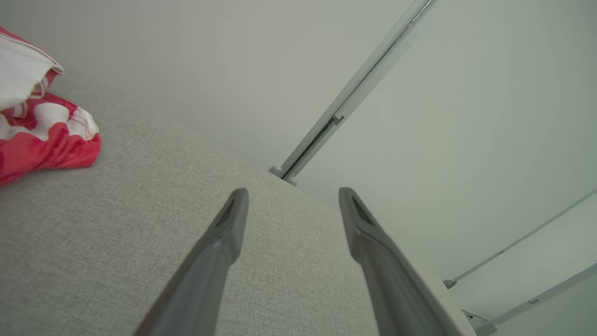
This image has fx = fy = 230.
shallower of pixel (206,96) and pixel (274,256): pixel (274,256)
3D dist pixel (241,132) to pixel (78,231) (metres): 0.569
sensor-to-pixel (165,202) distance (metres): 0.241
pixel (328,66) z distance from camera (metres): 0.625
